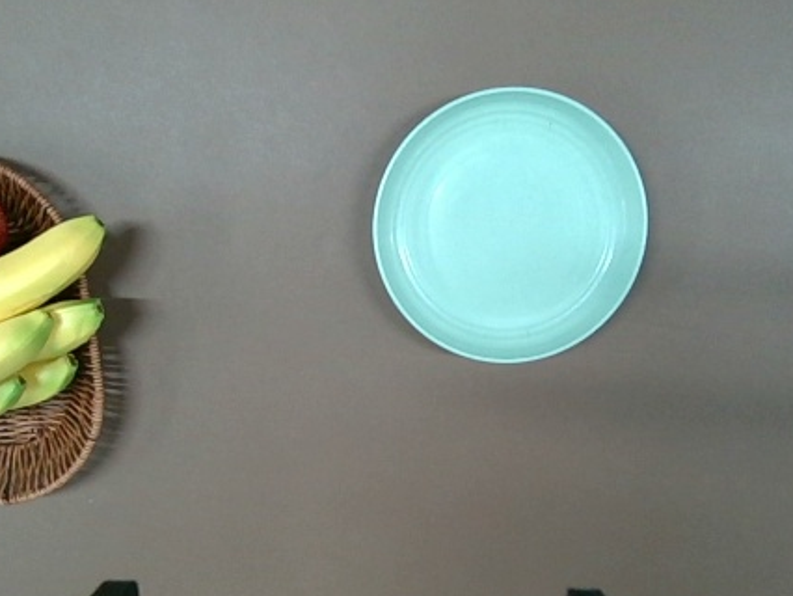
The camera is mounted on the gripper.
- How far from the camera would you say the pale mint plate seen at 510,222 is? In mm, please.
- The pale mint plate seen at 510,222 sits about 544 millimeters away.
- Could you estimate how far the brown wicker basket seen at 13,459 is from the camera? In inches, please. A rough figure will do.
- About 24 inches.
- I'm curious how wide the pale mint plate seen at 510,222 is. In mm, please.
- 199 millimeters
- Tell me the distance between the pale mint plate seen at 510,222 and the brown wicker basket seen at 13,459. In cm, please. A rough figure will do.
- 45 centimeters
